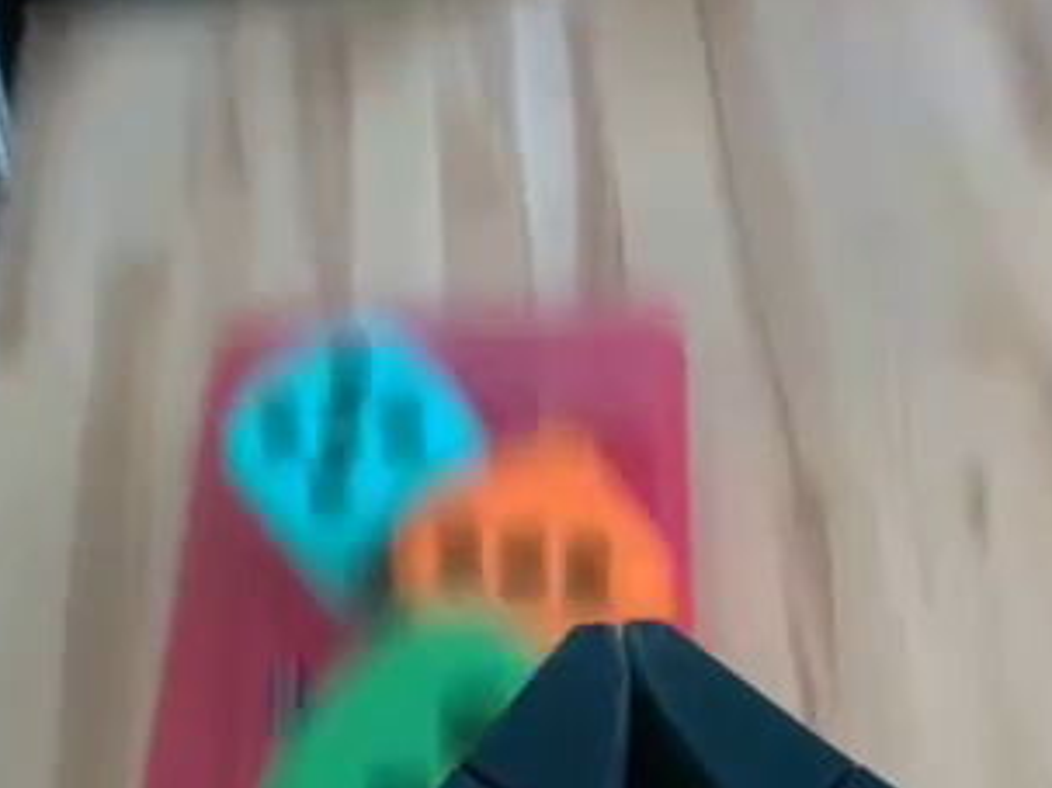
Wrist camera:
To make space for a caption beside the teal die seen at (355,428), away from the orange die seen at (532,539), should the image be padded on the right or left edge?
left
Which way would a fan aimed from the teal die seen at (355,428) at the orange die seen at (532,539) push the air, right or left as seen by the camera?
right
